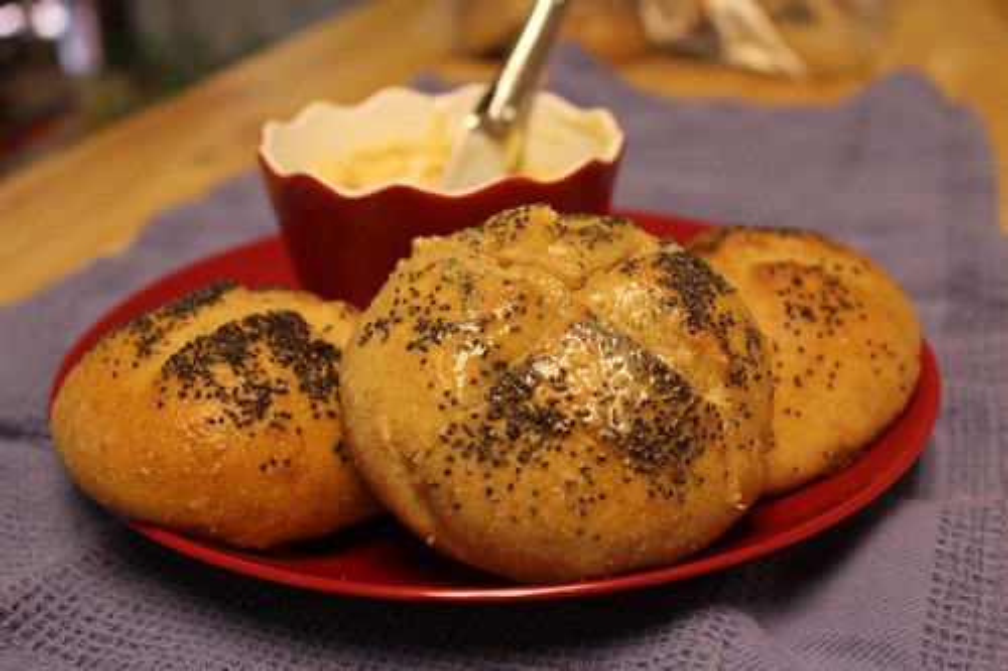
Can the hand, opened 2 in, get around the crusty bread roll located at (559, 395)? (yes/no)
No.
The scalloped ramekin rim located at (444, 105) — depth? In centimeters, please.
55.4 cm, roughly.
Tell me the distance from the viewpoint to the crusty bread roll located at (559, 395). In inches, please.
The depth is 14.7 in.
